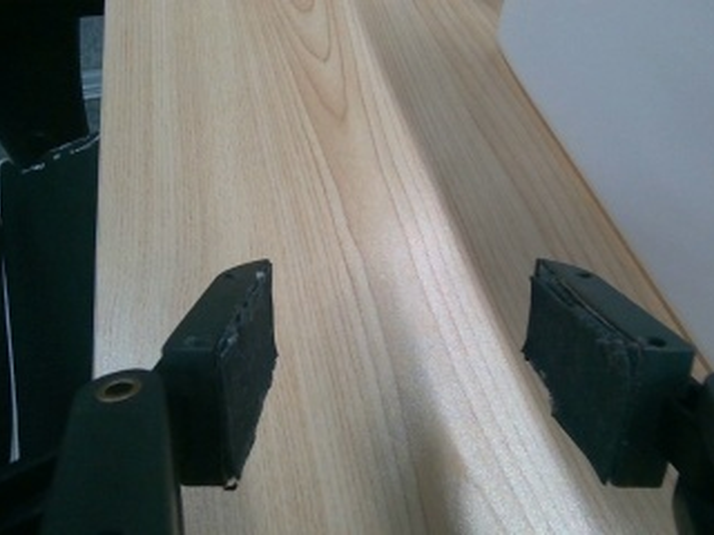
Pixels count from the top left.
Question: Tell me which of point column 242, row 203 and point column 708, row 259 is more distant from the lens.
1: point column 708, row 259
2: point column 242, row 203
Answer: 2

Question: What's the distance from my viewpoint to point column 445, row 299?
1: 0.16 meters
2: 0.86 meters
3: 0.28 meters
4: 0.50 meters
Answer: 1

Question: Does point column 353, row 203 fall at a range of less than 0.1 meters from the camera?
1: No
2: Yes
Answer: 1

